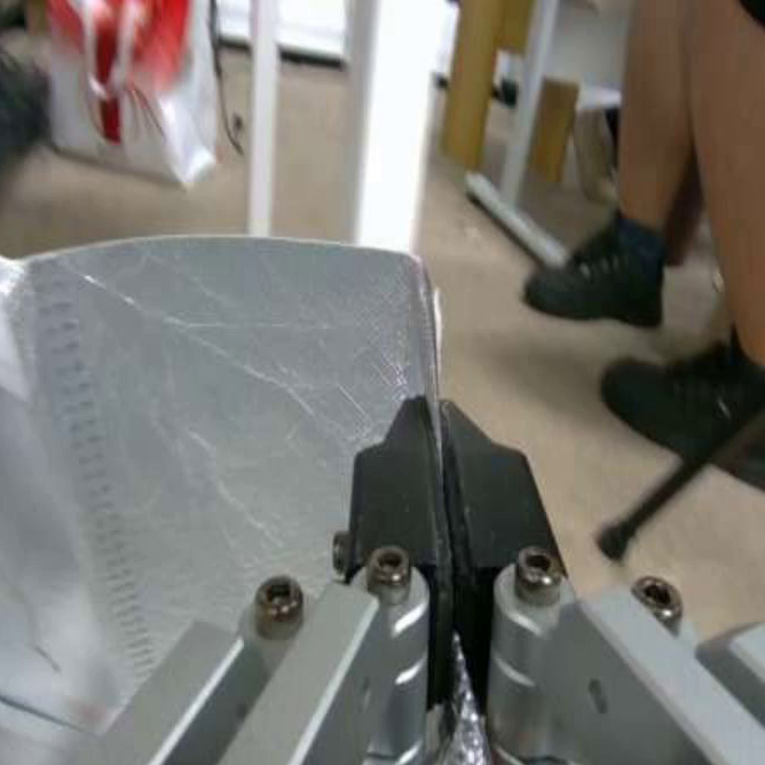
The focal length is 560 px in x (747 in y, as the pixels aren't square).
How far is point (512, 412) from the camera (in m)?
0.79
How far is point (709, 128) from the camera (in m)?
0.63
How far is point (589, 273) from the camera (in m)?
1.05
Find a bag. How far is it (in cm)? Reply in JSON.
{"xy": [131, 63], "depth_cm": 110.2}
